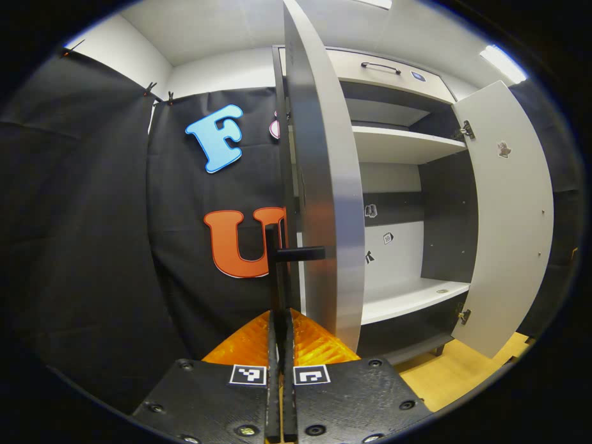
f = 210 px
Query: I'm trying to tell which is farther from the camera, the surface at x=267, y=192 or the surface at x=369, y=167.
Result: surface at x=267, y=192
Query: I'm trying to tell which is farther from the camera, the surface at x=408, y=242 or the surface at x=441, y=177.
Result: surface at x=408, y=242
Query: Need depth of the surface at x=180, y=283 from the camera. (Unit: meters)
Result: 0.658
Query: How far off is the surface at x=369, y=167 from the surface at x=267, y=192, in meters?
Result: 0.370
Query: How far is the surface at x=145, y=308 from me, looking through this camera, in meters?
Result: 0.535
